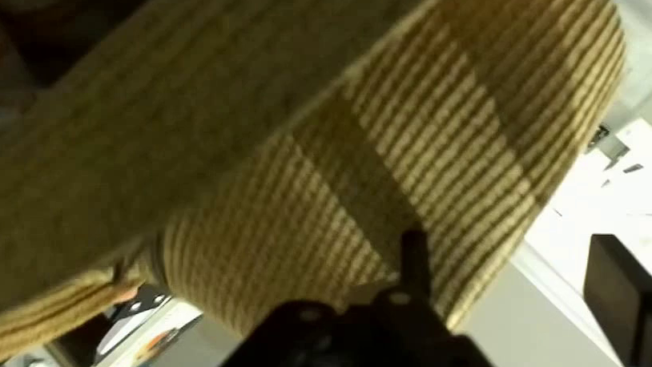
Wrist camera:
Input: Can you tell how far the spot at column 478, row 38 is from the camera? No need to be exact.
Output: 16cm
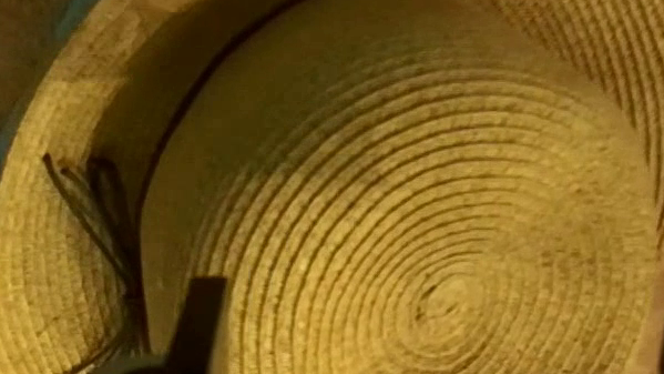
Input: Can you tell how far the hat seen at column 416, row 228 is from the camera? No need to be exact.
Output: 23cm
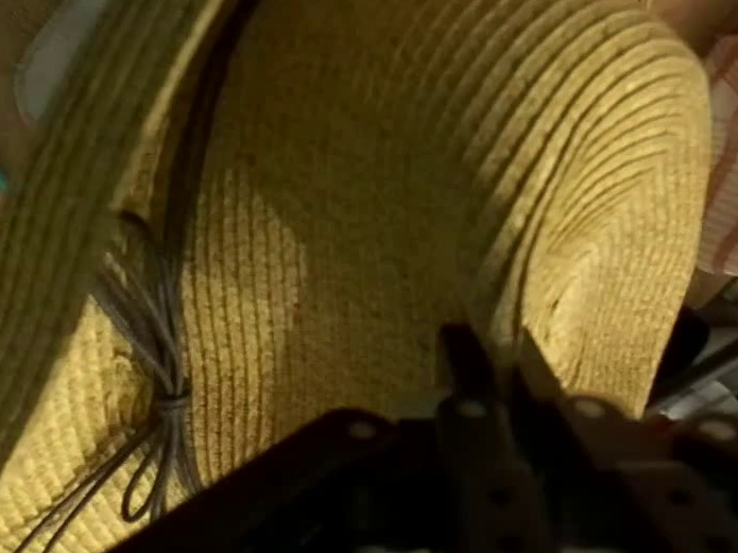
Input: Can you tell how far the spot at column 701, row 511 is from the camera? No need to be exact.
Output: 10cm
